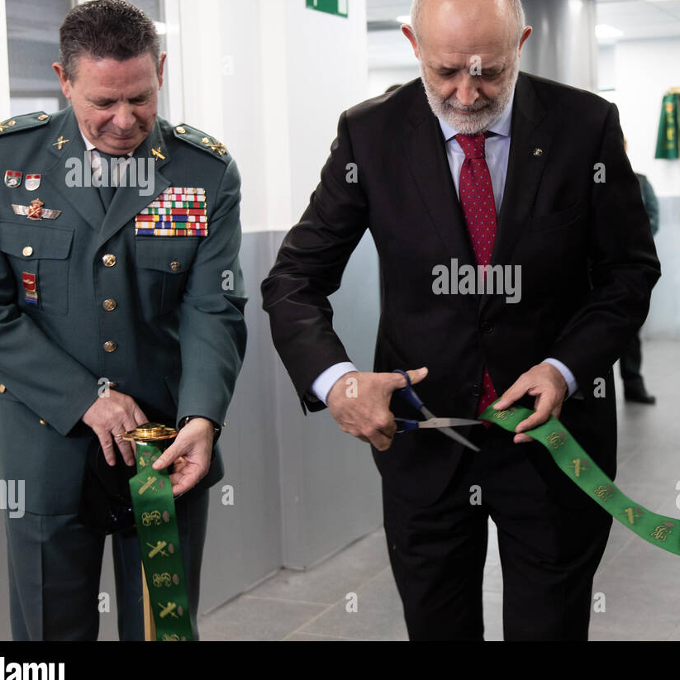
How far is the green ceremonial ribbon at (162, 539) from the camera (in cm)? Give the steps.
Edge pixels: (148, 441), (171, 641)
Physical span ≈ 36.9 cm
Span in the image = sqrt((171 - 148)^2 + (641 - 441)^2) = 201 px
Focal length ≈ 1030 px
Depth = focal length * physical span / span in the image = 1030 * 36.9 / 201 = 189.1 cm
